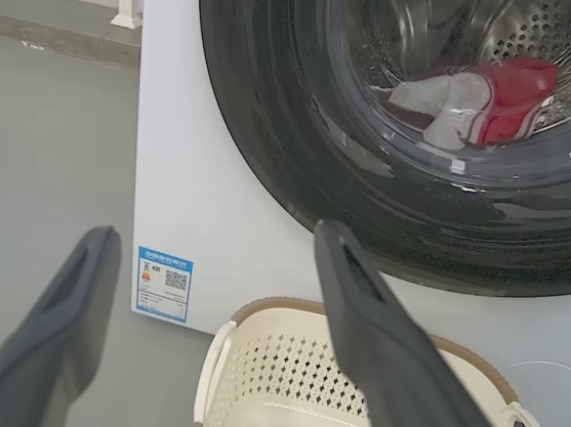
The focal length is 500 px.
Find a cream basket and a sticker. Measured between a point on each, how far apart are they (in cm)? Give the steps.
Cream basket: at (280, 411), depth ≈ 55.1 cm
Sticker: at (162, 270), depth ≈ 55.3 cm
Gap in the image plane ≈ 20.4 cm
Depth gap = 55.3 − 55.1 = 0.2 cm
Total distance = √(gap in the image plane² + depth gap²) = √(20.4² + 0.2²) = 20.4 cm
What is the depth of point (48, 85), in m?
1.078
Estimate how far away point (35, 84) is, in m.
1.078
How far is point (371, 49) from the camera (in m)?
0.419
